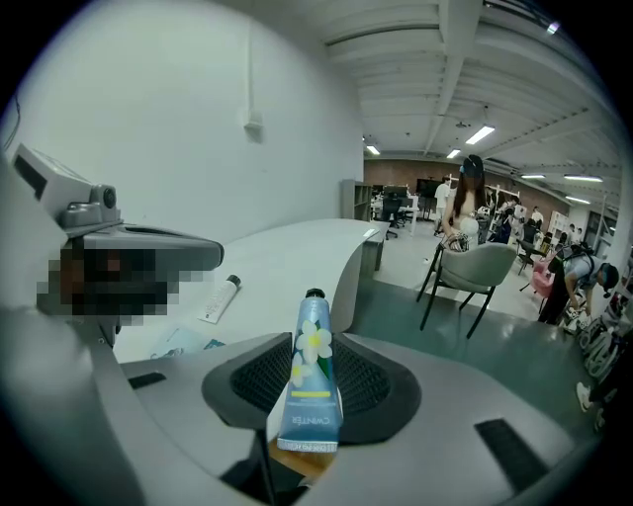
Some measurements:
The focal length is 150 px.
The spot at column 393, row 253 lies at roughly 104.7 inches from the camera.
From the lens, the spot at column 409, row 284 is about 70.2 inches away.
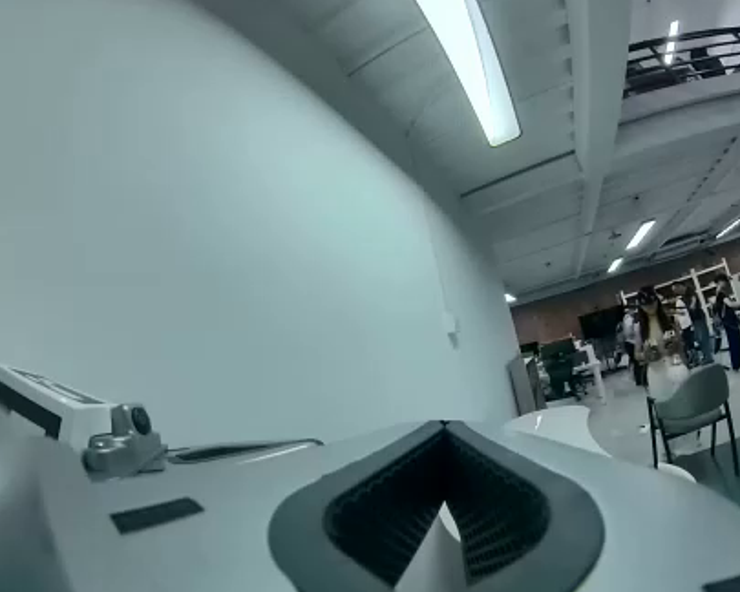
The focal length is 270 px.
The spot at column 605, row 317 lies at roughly 148.2 inches from the camera.
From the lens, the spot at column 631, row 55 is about 54.1 inches away.
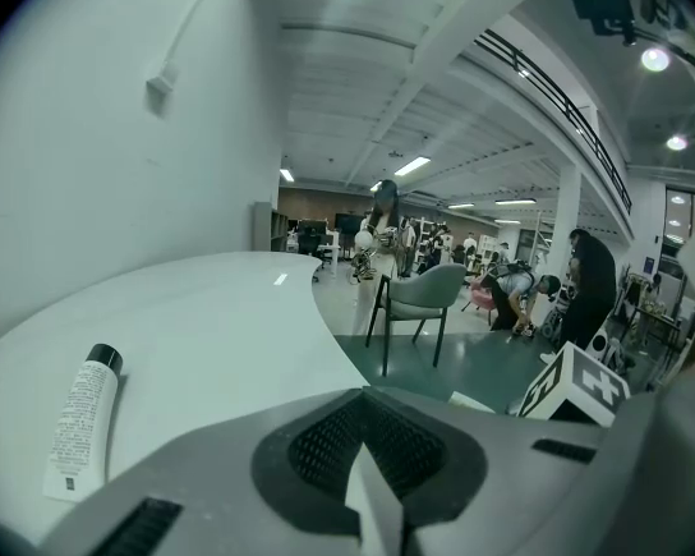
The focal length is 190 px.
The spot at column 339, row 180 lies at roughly 188.3 inches from the camera.
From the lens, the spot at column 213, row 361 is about 6.2 inches away.
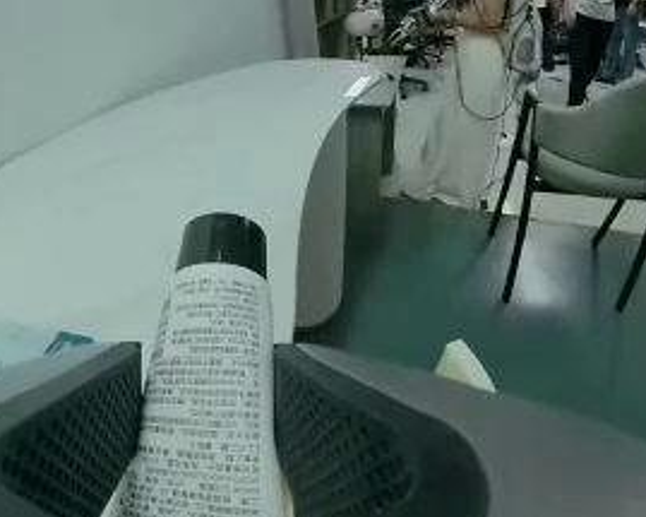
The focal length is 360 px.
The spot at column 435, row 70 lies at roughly 164.0 inches from the camera.
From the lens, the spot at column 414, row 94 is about 138.6 inches away.
